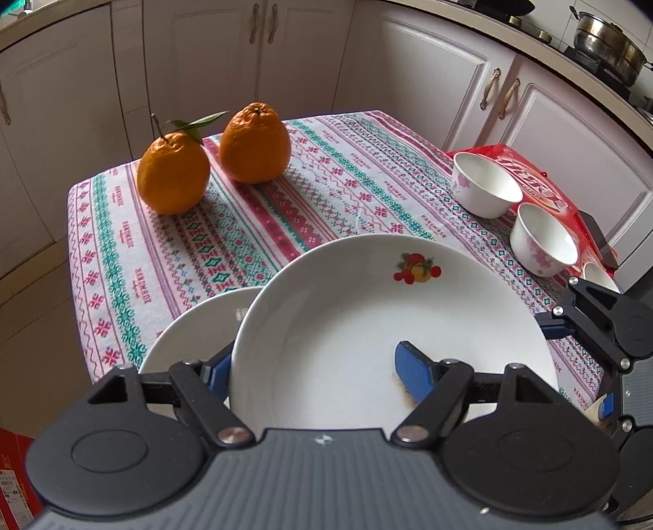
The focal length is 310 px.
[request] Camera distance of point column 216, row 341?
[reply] 19.9 cm
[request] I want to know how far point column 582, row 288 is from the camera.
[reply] 15.4 cm
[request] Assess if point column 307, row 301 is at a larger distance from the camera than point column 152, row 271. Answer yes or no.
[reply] no
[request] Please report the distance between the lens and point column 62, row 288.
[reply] 76.8 cm
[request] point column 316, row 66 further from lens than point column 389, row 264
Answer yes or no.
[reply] yes
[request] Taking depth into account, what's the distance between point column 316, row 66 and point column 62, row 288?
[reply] 124.3 cm
